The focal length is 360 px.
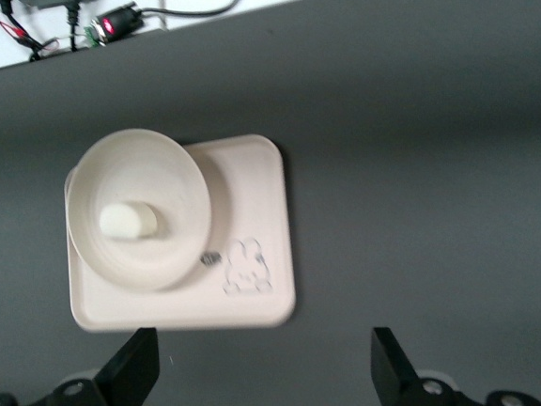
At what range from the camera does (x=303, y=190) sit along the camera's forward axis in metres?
0.428

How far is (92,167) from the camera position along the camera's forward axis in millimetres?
466

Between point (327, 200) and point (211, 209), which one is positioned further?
point (211, 209)

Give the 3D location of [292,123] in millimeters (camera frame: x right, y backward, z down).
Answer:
(26, -436, -94)

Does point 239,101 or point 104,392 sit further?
point 239,101

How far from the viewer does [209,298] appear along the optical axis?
449mm

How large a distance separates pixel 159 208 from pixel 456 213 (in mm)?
356

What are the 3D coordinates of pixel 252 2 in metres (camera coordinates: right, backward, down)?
(-0.023, -0.462, -0.252)

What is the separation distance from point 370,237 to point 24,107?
520 millimetres

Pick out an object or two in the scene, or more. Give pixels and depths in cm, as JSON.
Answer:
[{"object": "tray", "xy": [261, 193], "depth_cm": 43.9}, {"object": "bun", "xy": [130, 221], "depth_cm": 43.2}, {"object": "plate", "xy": [180, 186], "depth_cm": 46.8}]

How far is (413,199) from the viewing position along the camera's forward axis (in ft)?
1.299

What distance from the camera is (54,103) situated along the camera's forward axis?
0.526 m

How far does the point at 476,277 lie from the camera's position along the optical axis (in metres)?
0.374

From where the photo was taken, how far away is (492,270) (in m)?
0.371

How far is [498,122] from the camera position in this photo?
14.92 inches

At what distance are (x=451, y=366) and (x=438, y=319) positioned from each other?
0.051 metres

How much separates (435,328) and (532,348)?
0.094 meters

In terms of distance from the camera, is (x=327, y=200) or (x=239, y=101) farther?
(x=239, y=101)
